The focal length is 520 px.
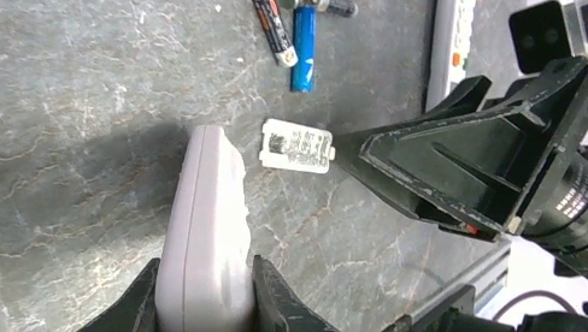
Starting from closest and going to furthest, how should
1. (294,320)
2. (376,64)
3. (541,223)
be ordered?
1. (294,320)
2. (541,223)
3. (376,64)

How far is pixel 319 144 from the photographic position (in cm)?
29.9

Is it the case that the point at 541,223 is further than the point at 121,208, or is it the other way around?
the point at 541,223

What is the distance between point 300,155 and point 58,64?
0.486 feet

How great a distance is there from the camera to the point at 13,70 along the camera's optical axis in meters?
0.15

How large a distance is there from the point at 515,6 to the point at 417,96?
12.00 inches

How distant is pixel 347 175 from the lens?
34.8 centimetres

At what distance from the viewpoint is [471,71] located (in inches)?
21.56

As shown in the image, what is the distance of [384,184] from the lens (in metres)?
0.33

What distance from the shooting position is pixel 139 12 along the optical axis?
0.631 ft

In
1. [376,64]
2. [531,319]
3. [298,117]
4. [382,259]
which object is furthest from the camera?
[531,319]

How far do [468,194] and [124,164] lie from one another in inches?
7.14

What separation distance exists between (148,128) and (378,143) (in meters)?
0.12

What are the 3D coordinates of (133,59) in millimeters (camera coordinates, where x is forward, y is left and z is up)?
(191, 61, 40)

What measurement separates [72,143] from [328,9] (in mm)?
172

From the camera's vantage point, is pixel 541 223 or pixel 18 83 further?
pixel 541 223

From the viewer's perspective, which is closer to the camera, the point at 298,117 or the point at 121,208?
the point at 121,208

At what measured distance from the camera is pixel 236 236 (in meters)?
0.13

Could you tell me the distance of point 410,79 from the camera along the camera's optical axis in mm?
419

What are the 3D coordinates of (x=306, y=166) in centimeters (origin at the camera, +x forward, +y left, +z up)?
(29.4, -0.6, -0.1)

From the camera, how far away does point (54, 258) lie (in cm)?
16.9

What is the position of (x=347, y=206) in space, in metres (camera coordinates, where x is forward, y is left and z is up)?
(0.353, -0.034, -0.027)

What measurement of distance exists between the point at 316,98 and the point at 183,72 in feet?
0.35
